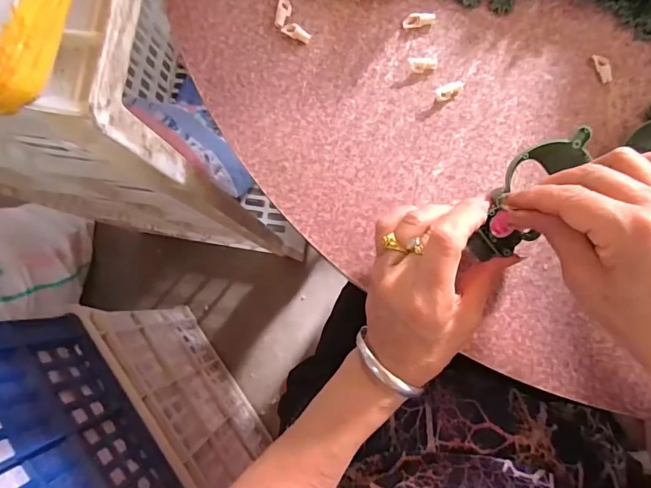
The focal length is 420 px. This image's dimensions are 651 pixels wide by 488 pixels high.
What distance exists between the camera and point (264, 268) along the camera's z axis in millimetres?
1068

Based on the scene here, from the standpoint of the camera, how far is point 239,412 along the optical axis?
3.156ft

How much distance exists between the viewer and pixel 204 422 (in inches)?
31.69

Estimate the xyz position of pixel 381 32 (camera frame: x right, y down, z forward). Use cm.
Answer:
(4.6, -17.2, 33.8)

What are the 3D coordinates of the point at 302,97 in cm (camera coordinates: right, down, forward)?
(-1.8, -11.8, 33.5)

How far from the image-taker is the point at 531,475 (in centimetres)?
31.8

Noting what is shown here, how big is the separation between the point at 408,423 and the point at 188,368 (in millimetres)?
656

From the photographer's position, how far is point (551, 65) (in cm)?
33.0

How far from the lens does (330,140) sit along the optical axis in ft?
1.084

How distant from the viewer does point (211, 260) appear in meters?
1.065

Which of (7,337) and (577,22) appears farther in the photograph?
(7,337)

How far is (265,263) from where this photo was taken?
3.496 ft

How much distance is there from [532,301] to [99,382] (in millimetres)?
601

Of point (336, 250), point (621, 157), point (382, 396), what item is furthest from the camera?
point (336, 250)

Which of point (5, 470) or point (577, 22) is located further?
point (5, 470)

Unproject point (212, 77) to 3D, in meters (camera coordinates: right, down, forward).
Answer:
(-0.090, -0.134, 0.339)

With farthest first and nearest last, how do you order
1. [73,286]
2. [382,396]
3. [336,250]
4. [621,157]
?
[73,286], [336,250], [382,396], [621,157]

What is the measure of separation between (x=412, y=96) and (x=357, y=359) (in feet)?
0.680

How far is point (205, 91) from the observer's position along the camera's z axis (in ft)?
1.108

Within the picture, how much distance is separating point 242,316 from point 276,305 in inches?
3.56

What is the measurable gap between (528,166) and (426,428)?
0.224 meters

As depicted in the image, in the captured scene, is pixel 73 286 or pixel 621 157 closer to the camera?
pixel 621 157

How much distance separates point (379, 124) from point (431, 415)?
0.241 m
